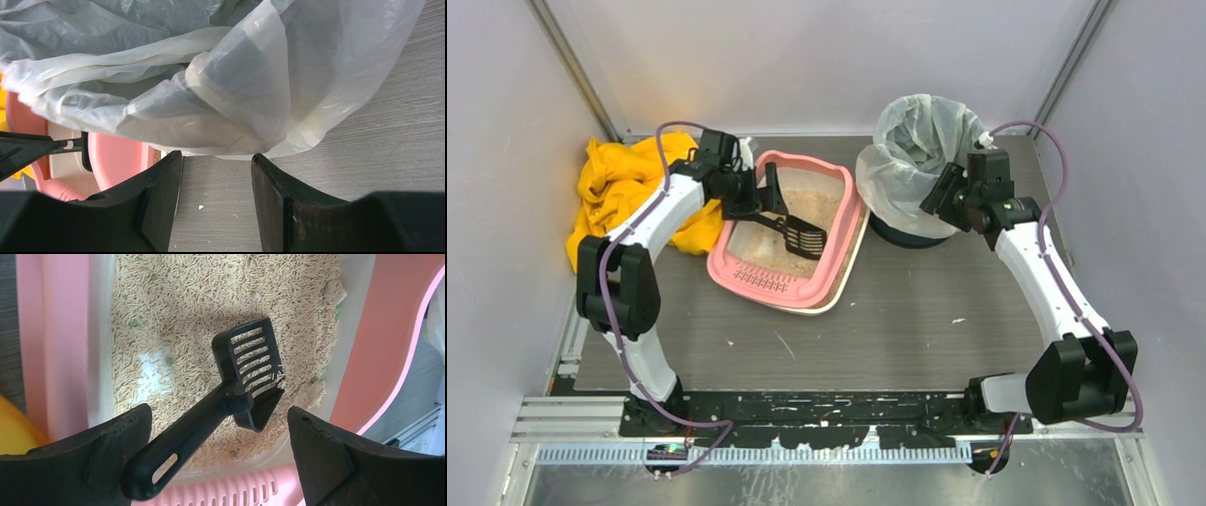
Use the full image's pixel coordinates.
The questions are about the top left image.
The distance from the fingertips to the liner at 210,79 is 82 mm.
